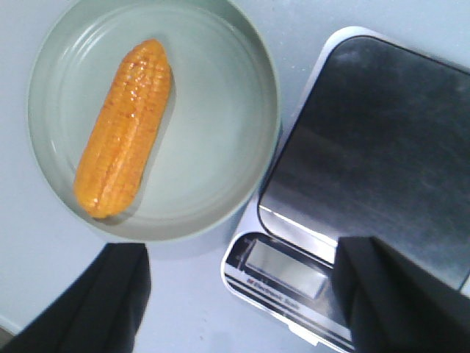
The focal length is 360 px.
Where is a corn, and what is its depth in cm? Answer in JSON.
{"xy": [106, 184], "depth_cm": 25.5}
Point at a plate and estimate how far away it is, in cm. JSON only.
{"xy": [213, 151], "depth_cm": 27.7}
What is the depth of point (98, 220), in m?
0.280
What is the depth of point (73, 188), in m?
0.263
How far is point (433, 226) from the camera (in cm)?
22.3
